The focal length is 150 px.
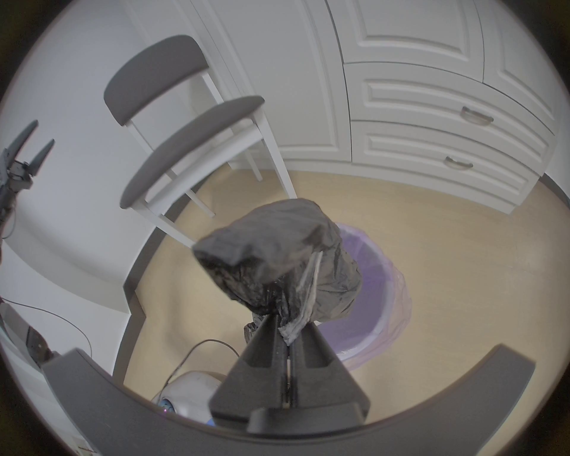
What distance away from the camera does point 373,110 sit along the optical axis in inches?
14.07

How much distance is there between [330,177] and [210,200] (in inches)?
27.91

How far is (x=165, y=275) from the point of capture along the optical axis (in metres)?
0.69

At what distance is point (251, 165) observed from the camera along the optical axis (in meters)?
0.74

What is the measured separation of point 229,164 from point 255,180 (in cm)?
30.4

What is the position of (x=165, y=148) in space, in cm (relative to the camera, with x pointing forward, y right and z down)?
(28.6, -28.6, -19.0)

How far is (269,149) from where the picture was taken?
1.173 feet

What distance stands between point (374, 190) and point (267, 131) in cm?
47.7

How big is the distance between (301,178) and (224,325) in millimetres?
707

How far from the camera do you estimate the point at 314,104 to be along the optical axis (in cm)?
43.0

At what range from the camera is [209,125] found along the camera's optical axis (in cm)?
24.0

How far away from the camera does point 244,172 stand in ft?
3.06

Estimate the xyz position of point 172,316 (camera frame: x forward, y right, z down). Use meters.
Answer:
(0.544, -0.514, 0.401)

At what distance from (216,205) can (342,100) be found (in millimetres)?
788

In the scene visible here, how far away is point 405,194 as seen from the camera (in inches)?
19.80

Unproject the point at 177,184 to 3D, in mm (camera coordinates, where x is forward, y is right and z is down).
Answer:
(278, -228, -92)

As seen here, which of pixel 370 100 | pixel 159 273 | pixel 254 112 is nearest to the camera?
pixel 254 112

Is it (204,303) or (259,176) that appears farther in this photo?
(259,176)

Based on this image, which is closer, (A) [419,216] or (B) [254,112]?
(B) [254,112]

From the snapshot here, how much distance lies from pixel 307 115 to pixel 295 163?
26.9 centimetres

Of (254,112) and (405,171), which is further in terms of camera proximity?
(405,171)

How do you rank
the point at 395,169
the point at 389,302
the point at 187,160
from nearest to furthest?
the point at 389,302 → the point at 395,169 → the point at 187,160

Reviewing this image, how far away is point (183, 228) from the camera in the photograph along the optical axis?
85.3 cm
